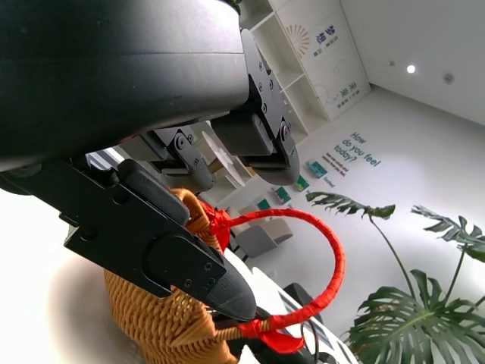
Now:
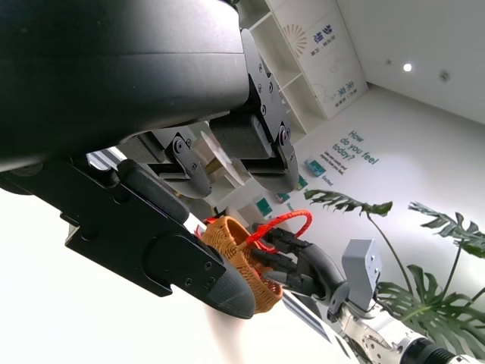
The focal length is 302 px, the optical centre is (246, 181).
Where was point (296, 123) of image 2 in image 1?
[298, 123]
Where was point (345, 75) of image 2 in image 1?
[348, 76]
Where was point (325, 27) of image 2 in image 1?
[328, 28]
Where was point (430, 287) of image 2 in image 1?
[433, 292]
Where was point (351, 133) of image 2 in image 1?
[353, 134]
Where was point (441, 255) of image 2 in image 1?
[444, 259]
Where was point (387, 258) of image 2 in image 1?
[389, 262]
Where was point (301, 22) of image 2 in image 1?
[304, 22]
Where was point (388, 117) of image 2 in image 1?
[390, 119]
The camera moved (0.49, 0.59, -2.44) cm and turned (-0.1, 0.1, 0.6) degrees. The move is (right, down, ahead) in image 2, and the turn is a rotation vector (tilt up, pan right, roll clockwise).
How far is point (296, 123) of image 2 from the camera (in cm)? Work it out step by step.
Same point in image 1: (298, 123)
Lens distortion: small
Without the rotation = (298, 123) rotated by (0.1, -0.1, -0.6) degrees = (297, 122)
Parallax in x = 297 - 296 = 1 px, too small to triangulate
Depth by eye ≈ 398.0 cm
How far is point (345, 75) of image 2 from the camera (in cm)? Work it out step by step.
Same point in image 1: (348, 76)
Lens distortion: small
Without the rotation = (348, 76) rotated by (0.1, -0.1, -0.6) degrees = (346, 74)
Parallax in x = 346 - 345 = 1 px, too small to triangulate
Depth by eye ≈ 379.6 cm
